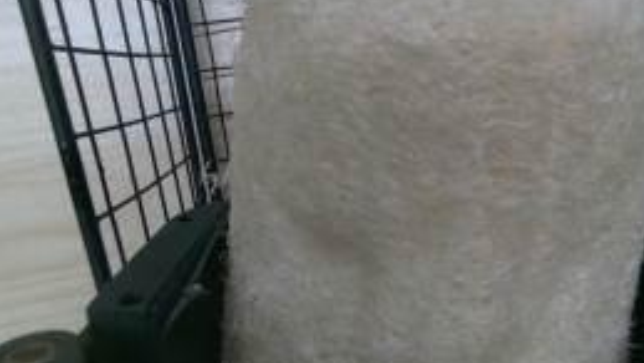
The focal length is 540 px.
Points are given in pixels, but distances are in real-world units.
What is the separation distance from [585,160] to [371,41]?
29mm

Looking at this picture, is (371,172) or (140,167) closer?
(371,172)

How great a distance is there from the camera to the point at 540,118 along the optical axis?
0.059 m

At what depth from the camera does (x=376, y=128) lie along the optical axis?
0.060 m

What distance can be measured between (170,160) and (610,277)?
132 millimetres

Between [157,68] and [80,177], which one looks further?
[157,68]

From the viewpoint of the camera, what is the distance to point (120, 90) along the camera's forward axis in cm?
16.3

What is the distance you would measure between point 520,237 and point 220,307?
45 mm

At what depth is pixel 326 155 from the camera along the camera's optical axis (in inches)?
2.49

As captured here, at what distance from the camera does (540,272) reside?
64 millimetres

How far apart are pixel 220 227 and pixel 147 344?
2.8cm

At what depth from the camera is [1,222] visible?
0.170m

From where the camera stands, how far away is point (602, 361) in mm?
70

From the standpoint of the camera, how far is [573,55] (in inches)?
2.29

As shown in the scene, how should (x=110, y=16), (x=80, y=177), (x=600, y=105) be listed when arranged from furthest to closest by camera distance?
(x=110, y=16)
(x=80, y=177)
(x=600, y=105)

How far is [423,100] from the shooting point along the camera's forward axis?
5.8 cm

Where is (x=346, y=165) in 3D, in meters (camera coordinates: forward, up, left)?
(0.062, 0.002, -0.003)

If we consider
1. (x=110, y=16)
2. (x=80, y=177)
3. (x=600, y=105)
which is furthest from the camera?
(x=110, y=16)

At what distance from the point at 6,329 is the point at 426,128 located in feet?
0.558

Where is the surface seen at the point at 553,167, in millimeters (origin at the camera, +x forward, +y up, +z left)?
(61, 2, -27)

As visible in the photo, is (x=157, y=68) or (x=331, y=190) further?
(x=157, y=68)

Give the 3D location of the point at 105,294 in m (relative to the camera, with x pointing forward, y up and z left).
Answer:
(0.068, -0.014, 0.027)

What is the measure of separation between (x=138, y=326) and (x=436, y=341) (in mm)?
35
